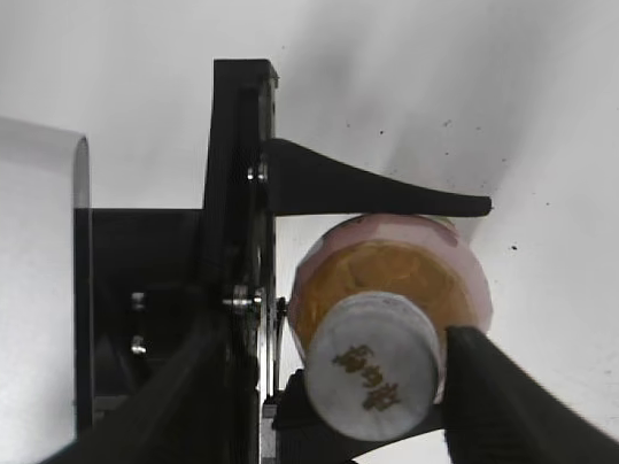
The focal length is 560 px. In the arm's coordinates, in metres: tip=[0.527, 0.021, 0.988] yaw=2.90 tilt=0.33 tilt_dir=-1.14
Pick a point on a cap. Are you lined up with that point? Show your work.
Cap: at (374, 365)
Where the gripper would land: (336, 371)
Error right in the image: about 0.008 m
Error up in the image: about 0.003 m
Image right, in the arm's axes = (cos(yaw), sin(yaw)) = (cos(2.90), sin(2.90)) = (-0.971, 0.239)
Image up, in the arm's axes = (-sin(yaw), cos(yaw)) = (-0.239, -0.971)
Move = error right * image right + error up * image up = 0.008 * (-0.971, 0.239) + 0.003 * (-0.239, -0.971) = (-0.008, -0.001) m
New position = tip + move = (0.527, 0.021) + (-0.008, -0.001) = (0.519, 0.020) m
Length of the move = sqrt((-0.008)^2 + (-0.001)^2) = 0.008 m
Lined up (within 0.02 m)? 0.008 < 0.02, so yes
